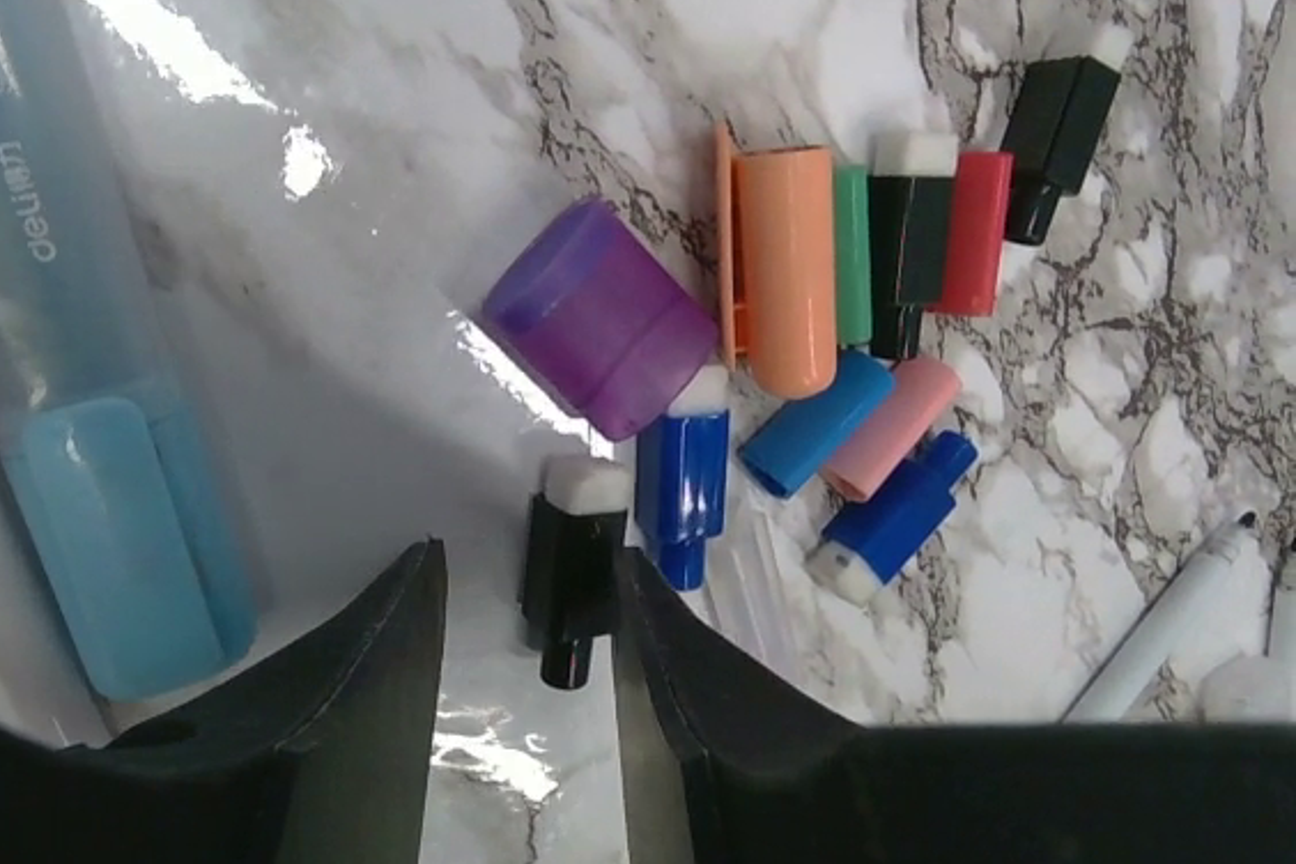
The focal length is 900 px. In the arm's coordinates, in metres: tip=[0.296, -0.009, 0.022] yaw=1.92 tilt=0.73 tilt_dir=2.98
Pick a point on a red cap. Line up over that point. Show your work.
Red cap: pixel (982, 182)
Going straight down, the gripper lands at: (512, 555)
Offset right in the image: about 0.089 m
Offset up in the image: about 0.062 m
Image right, in the arm's axes = (cos(yaw), sin(yaw)) = (cos(1.92), sin(1.92)) = (-0.342, 0.940)
Image up, in the arm's axes = (-sin(yaw), cos(yaw)) = (-0.940, -0.342)
Move = offset right * image right + offset up * image up = 0.089 * (-0.342, 0.940) + 0.062 * (-0.940, -0.342) = (-0.089, 0.062) m
Target = tip + move = (0.296, -0.009) + (-0.089, 0.062) = (0.207, 0.053) m
Distance to move = sqrt((-0.089)^2 + 0.062^2) = 0.108 m
Lined up to begin with (within 0.02 m)? 0.108 >= 0.02, so no
